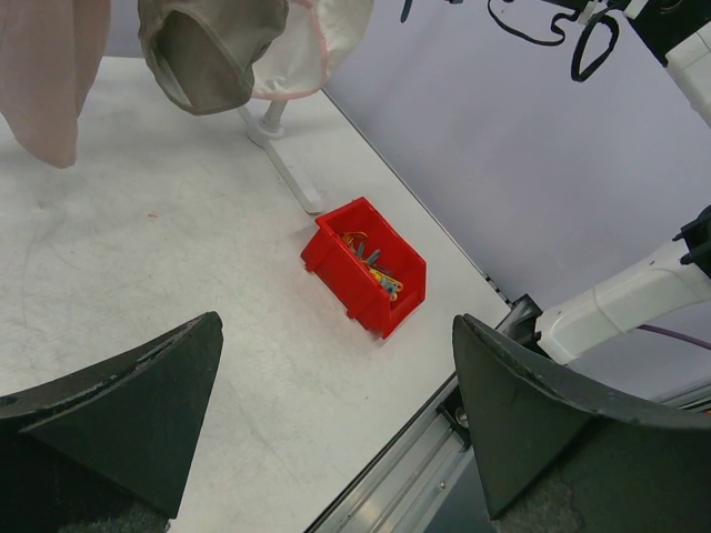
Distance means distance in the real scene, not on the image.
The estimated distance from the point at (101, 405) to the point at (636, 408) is 0.093 m.
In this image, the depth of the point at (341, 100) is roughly 1.018 m.
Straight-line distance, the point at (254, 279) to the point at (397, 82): 0.582 m.
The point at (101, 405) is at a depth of 0.079 m.
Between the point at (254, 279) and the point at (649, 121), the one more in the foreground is the point at (254, 279).
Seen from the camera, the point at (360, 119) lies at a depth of 1.002 m.
